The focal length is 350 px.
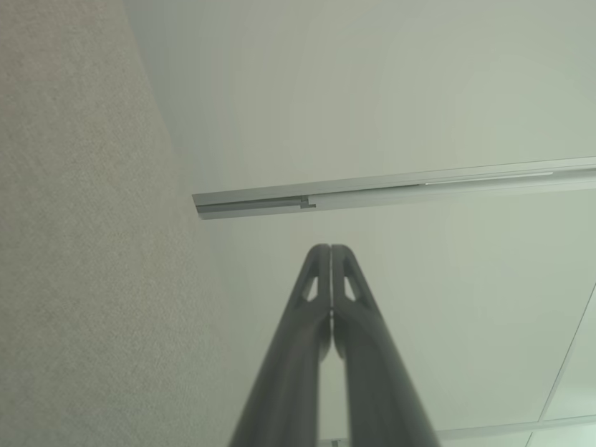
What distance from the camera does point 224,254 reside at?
2.938ft

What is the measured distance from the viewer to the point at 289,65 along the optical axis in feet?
2.20

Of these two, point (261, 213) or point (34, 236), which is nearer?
point (34, 236)

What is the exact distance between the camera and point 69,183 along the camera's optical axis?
0.756 ft

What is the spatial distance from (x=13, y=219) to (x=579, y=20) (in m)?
0.85

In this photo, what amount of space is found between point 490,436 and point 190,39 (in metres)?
1.59

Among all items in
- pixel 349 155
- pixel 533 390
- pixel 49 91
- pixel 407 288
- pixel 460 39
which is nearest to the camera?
pixel 49 91

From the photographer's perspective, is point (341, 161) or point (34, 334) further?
point (341, 161)

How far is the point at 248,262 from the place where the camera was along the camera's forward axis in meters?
0.91

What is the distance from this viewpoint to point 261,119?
72.4 cm

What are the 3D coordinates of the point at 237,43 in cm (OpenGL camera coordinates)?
(-10.8, 33.0, -65.6)

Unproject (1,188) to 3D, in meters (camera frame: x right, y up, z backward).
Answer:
(-0.144, 0.017, -0.183)

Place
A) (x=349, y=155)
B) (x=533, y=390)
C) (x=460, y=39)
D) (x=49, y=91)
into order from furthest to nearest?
(x=533, y=390), (x=349, y=155), (x=460, y=39), (x=49, y=91)

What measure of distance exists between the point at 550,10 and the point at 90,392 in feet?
2.76

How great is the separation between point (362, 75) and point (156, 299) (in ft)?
1.82

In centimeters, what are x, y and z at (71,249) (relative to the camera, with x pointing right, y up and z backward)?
(-13.5, -1.6, -22.5)

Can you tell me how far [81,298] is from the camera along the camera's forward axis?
0.743ft

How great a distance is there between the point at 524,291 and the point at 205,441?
885 millimetres

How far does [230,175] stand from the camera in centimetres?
79.1

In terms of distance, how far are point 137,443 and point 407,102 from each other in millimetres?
675

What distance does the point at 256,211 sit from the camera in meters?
0.83

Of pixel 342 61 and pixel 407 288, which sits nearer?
pixel 342 61

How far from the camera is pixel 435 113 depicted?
69.0cm
